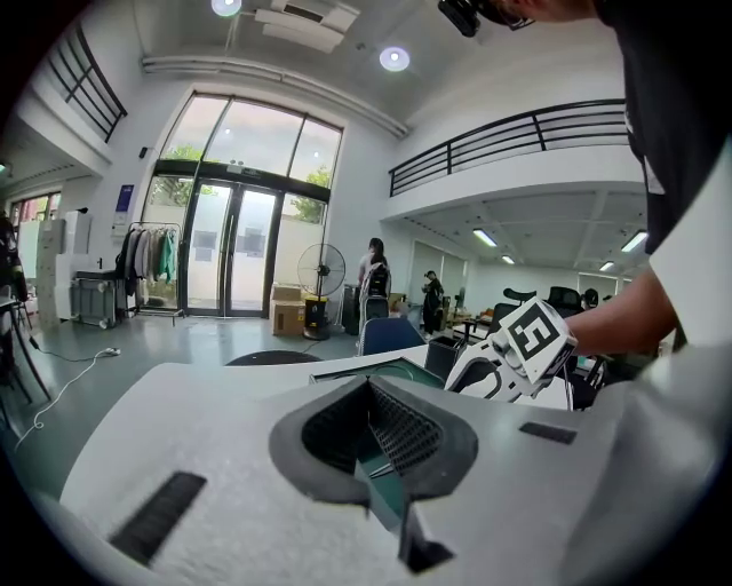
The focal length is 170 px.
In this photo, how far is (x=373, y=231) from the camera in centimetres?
388.8

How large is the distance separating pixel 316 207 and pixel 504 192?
3.38 m

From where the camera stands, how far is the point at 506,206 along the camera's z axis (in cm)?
246.6

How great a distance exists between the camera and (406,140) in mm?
3530

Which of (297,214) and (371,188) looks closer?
(297,214)

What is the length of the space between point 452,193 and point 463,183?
0.805ft

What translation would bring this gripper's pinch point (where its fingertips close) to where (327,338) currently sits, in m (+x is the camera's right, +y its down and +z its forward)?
(-0.627, 0.707, 2.603)

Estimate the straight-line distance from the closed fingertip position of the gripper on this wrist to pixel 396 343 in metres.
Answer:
0.80

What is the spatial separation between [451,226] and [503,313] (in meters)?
3.40

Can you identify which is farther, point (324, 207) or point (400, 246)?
point (400, 246)

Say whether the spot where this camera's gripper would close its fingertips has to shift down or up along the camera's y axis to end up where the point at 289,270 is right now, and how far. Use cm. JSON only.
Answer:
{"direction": "up", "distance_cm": 46.9}

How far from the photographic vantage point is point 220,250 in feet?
8.10

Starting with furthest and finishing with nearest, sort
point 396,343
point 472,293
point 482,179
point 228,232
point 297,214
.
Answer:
1. point 472,293
2. point 297,214
3. point 228,232
4. point 482,179
5. point 396,343

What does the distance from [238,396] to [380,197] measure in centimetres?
439.7

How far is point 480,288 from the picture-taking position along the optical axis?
574.4cm

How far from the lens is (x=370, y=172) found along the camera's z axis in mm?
3609

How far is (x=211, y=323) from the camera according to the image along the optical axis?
7.557 feet

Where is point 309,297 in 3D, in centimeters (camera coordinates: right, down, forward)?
(-101.8, 9.9, 302.3)

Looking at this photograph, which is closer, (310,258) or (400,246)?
(310,258)

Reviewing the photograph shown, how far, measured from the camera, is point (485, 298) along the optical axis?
18.354ft

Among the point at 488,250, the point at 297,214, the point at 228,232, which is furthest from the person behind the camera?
the point at 488,250

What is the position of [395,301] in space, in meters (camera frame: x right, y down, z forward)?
(0.744, 0.256, 4.320)

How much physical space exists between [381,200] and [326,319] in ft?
9.94

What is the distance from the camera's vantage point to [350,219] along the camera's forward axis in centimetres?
355.7

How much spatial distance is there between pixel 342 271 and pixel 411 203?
6.332 feet

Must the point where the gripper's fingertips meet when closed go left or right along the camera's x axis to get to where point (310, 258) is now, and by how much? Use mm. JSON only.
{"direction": "left", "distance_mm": 984}

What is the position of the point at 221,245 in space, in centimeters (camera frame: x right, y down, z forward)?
(-254.8, -81.4, 246.7)
